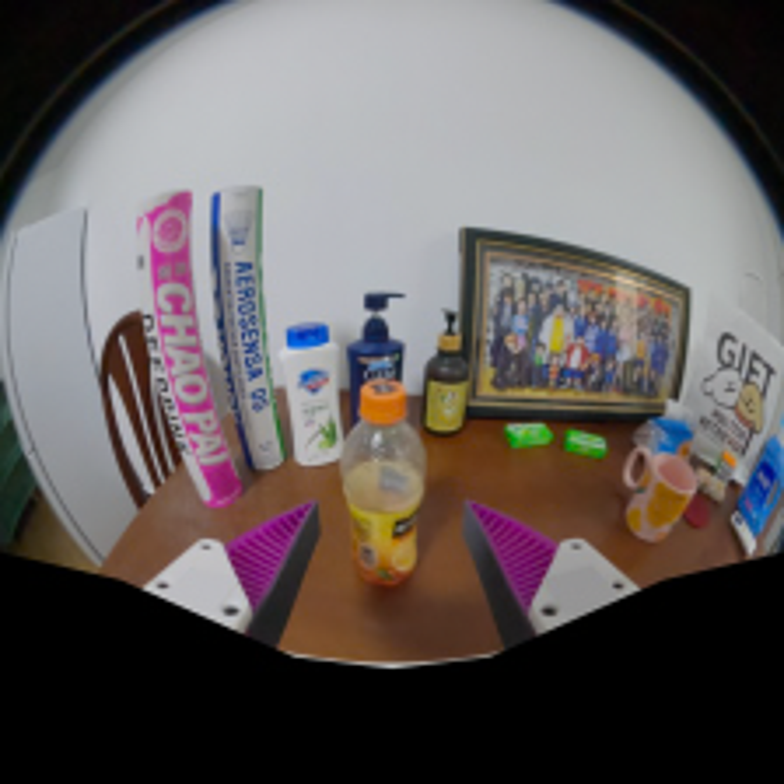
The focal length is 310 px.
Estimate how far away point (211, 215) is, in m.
0.265
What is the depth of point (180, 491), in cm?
36.2
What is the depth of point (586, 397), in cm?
54.6
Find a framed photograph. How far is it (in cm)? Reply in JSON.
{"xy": [575, 337], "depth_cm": 51.9}
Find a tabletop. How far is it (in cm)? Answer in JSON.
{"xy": [211, 526], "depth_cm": 31.5}
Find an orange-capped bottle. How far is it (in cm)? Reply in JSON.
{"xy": [383, 491], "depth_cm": 20.8}
